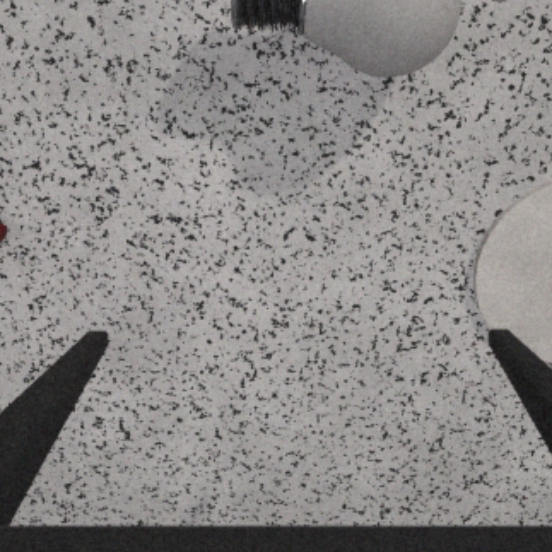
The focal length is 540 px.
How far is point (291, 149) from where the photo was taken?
0.756 feet

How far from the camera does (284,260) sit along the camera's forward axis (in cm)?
25.3

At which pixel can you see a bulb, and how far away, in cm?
[359, 2], 16.3 cm

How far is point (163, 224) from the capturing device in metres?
0.248

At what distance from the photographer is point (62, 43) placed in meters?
0.216

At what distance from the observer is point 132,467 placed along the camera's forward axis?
12.10 inches

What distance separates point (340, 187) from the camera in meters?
0.236

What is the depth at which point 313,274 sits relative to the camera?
255 mm
